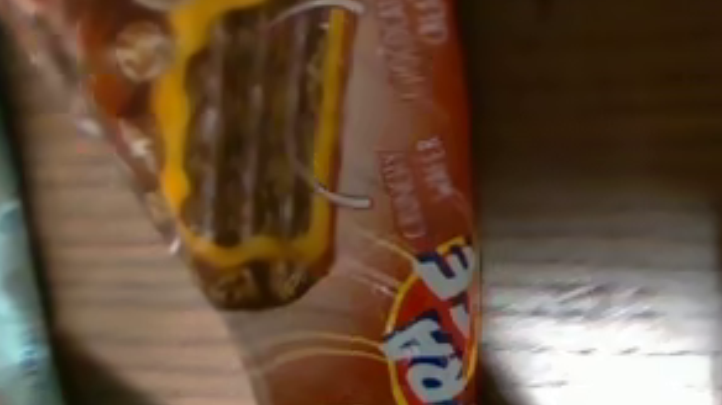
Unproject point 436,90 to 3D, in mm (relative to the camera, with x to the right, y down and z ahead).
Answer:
(7, -11, 77)

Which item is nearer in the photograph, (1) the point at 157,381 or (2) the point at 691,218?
(2) the point at 691,218

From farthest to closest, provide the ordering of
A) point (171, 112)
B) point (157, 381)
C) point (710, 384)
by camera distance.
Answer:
point (157, 381), point (710, 384), point (171, 112)

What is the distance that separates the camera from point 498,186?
0.304 ft

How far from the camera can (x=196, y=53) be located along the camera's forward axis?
7.1 cm

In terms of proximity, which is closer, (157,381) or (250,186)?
(250,186)

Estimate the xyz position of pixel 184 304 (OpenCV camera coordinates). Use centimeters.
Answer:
(-2.3, 1.4, 11.4)

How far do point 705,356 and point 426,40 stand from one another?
52 millimetres

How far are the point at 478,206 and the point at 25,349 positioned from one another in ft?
0.209

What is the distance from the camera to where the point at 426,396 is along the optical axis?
0.080 meters

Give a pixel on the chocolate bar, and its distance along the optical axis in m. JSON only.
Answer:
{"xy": [253, 119], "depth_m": 0.073}

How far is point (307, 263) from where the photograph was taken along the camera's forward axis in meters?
0.077

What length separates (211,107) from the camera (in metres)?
0.073

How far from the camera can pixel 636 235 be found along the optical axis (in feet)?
0.294

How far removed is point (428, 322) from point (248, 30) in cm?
3.2

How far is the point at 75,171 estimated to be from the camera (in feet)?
0.365

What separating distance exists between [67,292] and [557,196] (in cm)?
7.0

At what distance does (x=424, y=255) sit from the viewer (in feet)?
0.257
